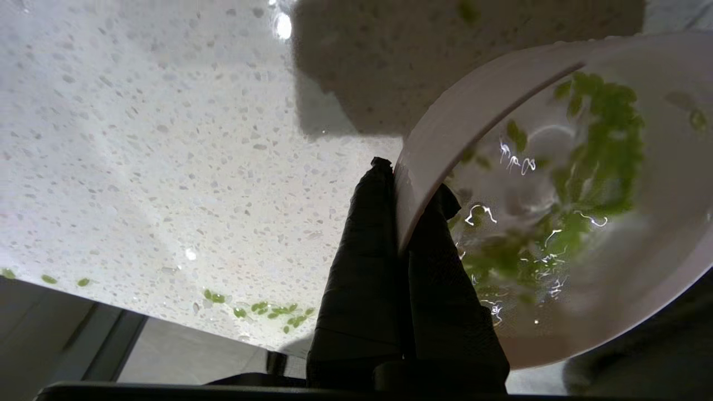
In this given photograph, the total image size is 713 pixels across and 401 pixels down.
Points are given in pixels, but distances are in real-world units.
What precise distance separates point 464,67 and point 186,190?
0.482ft

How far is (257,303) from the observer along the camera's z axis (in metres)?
0.243

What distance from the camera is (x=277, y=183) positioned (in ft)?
0.607

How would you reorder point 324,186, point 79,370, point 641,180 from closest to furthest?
point 641,180 < point 324,186 < point 79,370

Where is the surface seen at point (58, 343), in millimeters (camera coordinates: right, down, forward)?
(-640, 299, 767)

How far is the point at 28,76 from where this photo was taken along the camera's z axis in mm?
149

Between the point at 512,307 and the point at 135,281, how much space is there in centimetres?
22.1

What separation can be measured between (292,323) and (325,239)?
8.4cm

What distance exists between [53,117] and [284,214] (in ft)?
0.367

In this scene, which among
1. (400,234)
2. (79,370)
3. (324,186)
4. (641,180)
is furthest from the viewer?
(79,370)

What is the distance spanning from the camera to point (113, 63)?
0.147 metres

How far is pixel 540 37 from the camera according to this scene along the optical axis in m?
0.147

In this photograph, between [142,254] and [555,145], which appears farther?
[142,254]

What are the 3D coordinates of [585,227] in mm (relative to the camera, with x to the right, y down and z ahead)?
(95, 10, 151)

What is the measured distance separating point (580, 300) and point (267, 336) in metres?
0.205

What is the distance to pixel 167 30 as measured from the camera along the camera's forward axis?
0.461ft

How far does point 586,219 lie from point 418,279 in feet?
0.345

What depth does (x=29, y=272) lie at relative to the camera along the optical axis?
222mm

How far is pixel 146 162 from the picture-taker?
0.176 metres

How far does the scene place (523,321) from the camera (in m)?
0.161

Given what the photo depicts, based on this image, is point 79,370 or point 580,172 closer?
point 580,172

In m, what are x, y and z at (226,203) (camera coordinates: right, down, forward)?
(-0.069, 0.000, 0.192)
